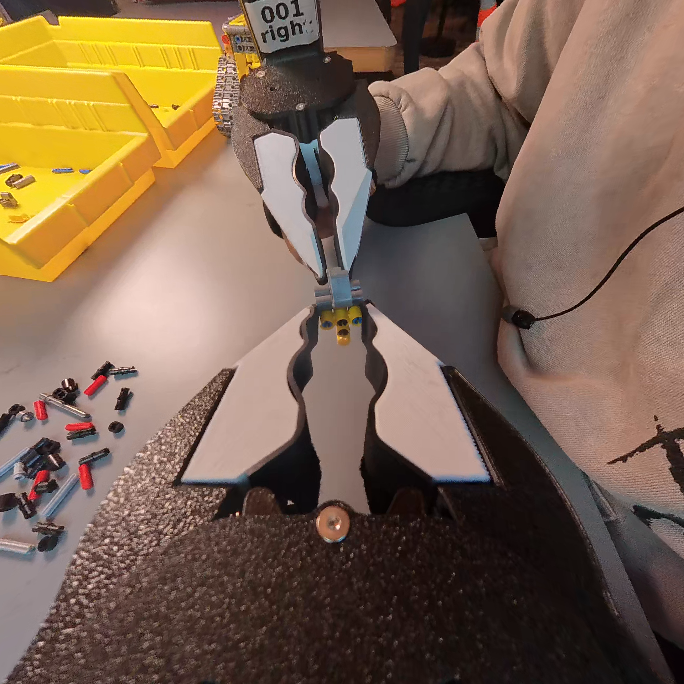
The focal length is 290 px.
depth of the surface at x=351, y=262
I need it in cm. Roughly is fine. Estimated at 15 centimeters.
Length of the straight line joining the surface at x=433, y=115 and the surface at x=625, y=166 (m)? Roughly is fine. Roughly 0.18 meters.
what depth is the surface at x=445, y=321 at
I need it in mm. Around 244 millimeters.
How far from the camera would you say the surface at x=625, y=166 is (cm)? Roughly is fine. 15 centimeters.
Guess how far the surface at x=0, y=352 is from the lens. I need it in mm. It's about 233 millimeters away.
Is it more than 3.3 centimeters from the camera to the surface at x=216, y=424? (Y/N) Y
